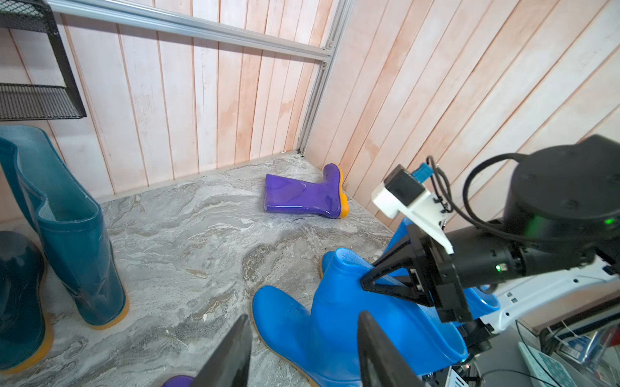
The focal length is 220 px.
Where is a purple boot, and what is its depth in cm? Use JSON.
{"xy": [291, 196], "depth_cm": 67.4}
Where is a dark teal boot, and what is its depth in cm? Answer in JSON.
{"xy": [74, 252], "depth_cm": 22.1}
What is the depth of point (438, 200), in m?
0.221
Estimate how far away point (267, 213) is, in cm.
65.3
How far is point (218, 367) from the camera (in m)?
0.065
